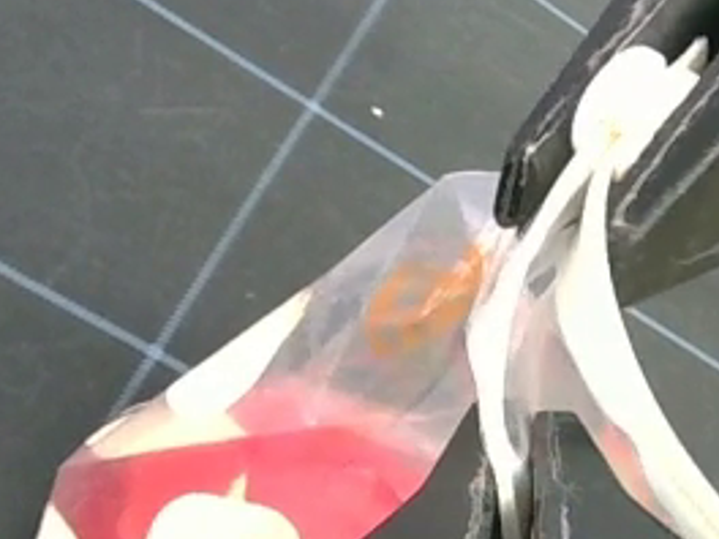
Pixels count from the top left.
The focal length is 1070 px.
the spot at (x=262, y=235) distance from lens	35.3 centimetres
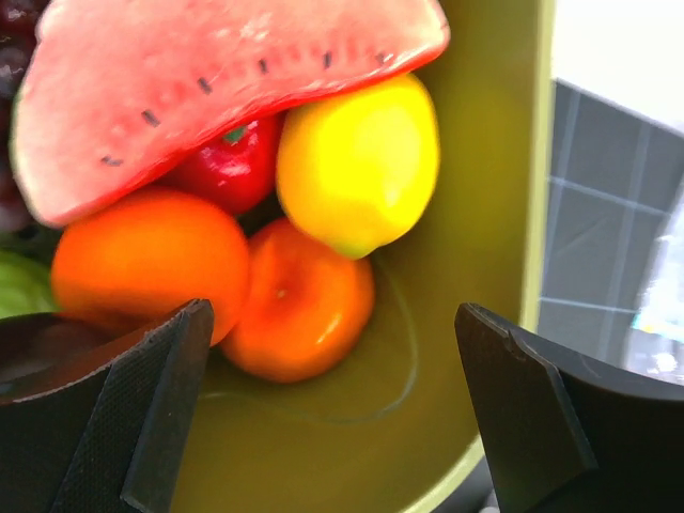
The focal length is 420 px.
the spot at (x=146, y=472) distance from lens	9.8 centimetres
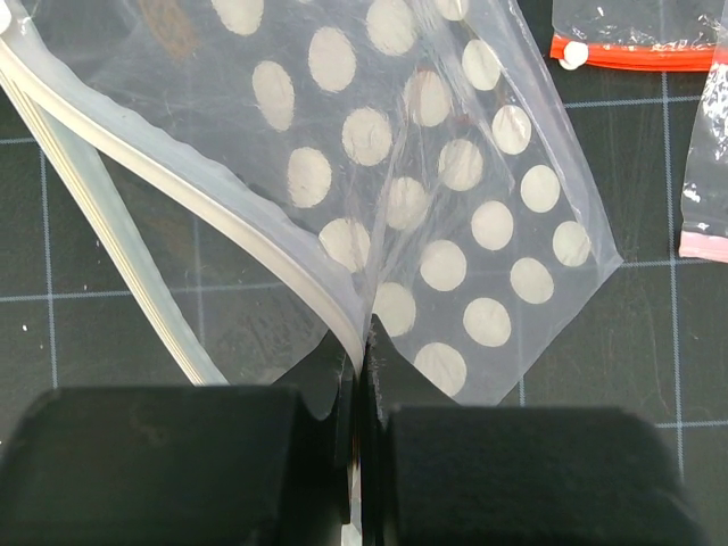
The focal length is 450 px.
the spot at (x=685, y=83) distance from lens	29.0 centimetres
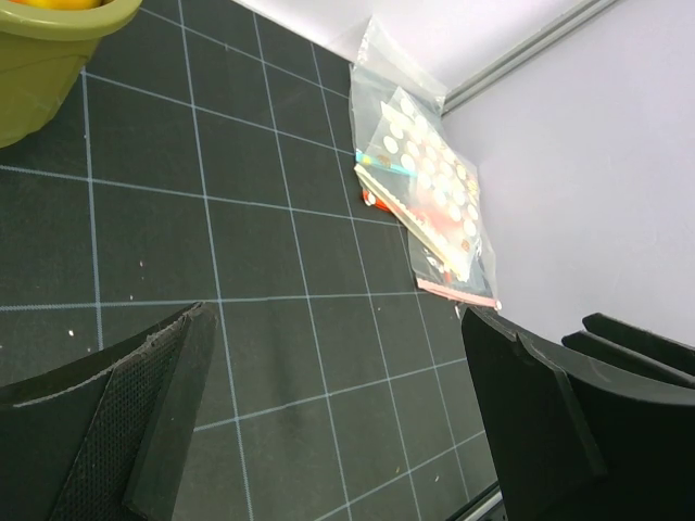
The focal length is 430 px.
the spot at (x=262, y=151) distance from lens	50.4 centimetres
